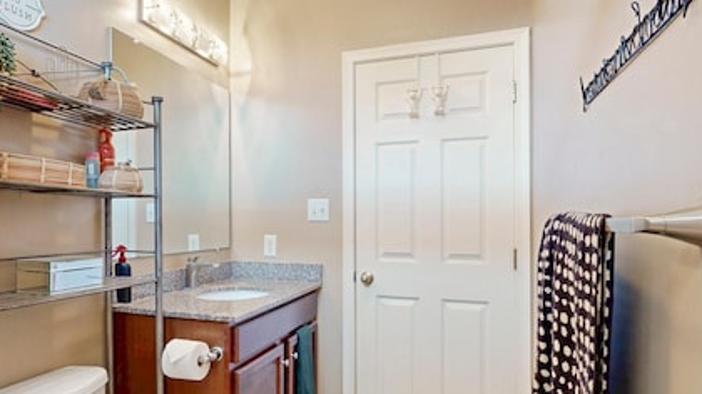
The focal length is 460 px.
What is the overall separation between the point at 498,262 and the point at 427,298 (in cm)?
38

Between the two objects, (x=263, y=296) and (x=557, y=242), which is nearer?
(x=557, y=242)

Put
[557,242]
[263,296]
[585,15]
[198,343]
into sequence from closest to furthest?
[557,242]
[585,15]
[198,343]
[263,296]

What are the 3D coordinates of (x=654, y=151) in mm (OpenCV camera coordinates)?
(487, -72, 810)

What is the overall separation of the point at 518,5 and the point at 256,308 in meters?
1.83

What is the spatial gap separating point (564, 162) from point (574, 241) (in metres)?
0.71

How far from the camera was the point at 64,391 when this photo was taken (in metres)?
1.19

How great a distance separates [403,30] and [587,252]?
6.07ft

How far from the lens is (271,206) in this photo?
254 cm

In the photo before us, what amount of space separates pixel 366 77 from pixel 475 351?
1.47 m

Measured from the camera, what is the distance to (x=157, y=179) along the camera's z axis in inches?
65.0

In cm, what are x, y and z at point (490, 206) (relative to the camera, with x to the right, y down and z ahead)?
(65, 5, 227)

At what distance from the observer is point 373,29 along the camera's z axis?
2.47m

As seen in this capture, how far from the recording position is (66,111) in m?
1.41

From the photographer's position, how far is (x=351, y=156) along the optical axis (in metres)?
2.44

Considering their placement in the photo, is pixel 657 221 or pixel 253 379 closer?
pixel 657 221

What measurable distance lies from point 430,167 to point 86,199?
5.10 ft

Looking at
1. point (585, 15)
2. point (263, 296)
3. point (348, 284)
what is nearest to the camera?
point (585, 15)

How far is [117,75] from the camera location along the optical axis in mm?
1732

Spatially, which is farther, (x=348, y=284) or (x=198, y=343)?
(x=348, y=284)

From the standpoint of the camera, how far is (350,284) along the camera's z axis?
2.40 m

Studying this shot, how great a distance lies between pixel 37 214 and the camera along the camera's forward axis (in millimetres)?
1367

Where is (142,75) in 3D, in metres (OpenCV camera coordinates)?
(-0.89, -0.51, 1.89)
